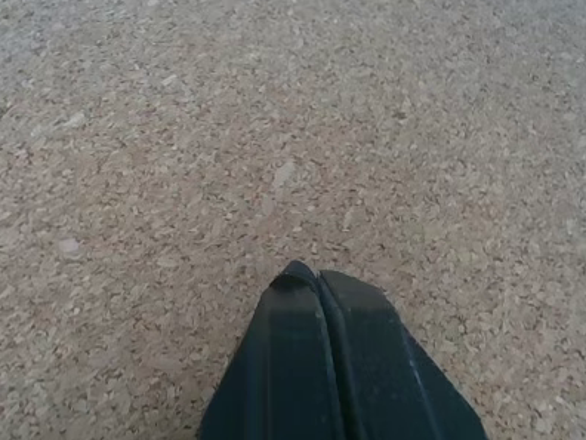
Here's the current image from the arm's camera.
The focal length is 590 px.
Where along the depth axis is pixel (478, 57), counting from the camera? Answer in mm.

163

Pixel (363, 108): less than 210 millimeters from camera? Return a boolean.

true

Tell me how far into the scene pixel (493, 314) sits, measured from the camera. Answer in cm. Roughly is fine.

11

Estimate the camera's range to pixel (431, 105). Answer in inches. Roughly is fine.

6

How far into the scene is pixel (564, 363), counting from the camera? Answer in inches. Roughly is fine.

4

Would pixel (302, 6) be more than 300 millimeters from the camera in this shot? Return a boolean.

false

